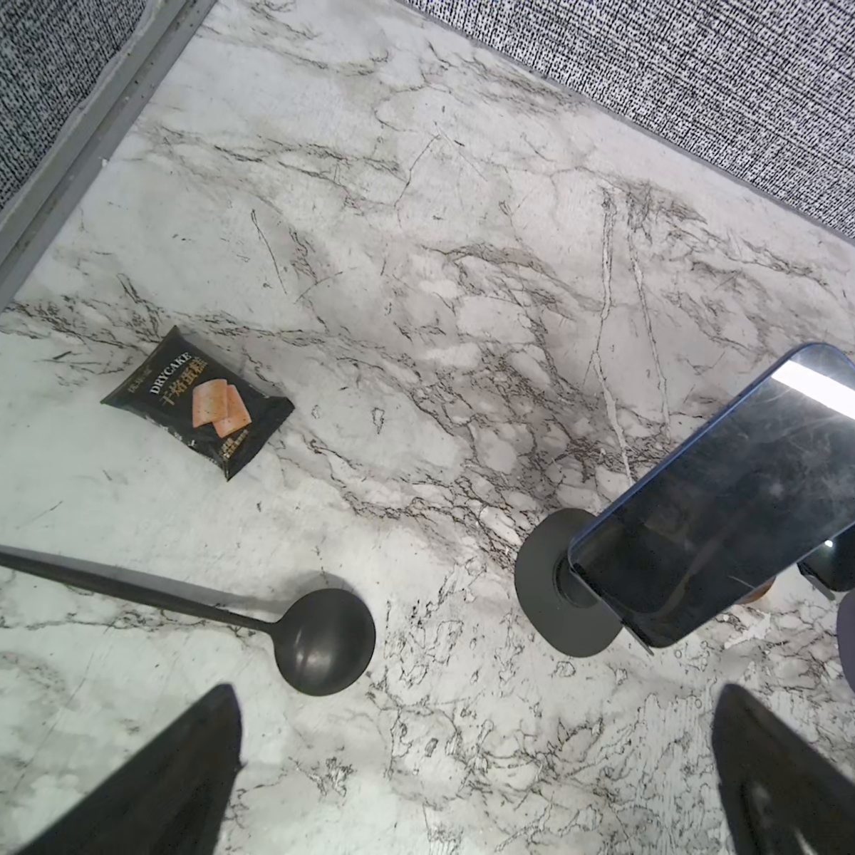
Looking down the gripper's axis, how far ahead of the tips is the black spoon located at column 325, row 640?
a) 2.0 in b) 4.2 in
b) 4.2 in

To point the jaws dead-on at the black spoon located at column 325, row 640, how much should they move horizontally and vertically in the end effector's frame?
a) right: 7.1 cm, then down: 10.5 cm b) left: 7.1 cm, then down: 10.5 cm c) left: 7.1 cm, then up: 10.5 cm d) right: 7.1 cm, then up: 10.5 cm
b) left: 7.1 cm, then down: 10.5 cm

